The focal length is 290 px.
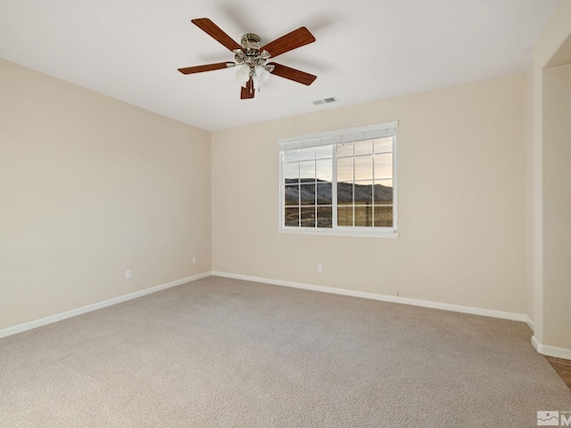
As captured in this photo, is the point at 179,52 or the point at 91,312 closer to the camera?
the point at 179,52

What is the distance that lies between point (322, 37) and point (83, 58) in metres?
2.31

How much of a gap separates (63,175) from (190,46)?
2.12m

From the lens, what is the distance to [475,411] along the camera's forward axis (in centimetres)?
175

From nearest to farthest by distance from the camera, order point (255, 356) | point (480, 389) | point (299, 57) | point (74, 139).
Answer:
point (480, 389) → point (255, 356) → point (299, 57) → point (74, 139)

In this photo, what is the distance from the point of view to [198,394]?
1870mm

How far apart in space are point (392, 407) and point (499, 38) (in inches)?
120

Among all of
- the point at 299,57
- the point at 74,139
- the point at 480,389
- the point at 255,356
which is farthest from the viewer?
the point at 74,139

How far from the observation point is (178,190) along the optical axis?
15.5 ft

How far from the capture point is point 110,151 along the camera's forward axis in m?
3.71

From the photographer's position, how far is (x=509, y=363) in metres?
2.31

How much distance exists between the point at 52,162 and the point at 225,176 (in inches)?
102

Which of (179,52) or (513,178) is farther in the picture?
(513,178)

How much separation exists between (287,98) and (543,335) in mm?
3592

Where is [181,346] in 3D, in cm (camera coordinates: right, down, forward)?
(-95, 119, 254)

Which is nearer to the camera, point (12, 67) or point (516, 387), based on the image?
point (516, 387)

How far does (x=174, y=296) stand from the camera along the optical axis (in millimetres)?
4049

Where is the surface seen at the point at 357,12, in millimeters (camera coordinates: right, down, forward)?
(539, -1519, 2166)

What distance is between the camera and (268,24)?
227 centimetres

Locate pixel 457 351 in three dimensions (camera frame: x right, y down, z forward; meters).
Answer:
(1.47, 1.18, 2.50)

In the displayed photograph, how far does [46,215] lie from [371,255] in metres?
3.96

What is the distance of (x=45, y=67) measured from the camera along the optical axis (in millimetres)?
2899

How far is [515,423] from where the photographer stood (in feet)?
5.42
